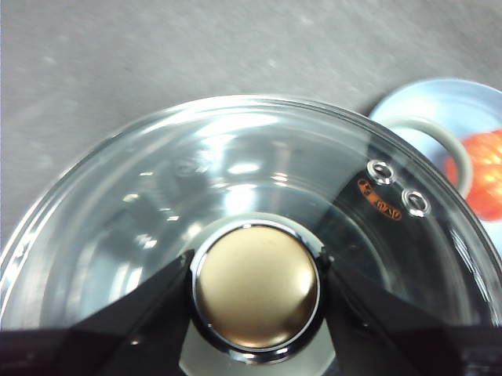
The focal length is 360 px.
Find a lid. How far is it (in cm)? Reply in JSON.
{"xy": [205, 164], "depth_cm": 20.8}
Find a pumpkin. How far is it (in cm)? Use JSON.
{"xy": [483, 146], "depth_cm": 30.2}
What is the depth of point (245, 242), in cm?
10.9
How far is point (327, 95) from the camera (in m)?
0.39
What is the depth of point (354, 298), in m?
0.09
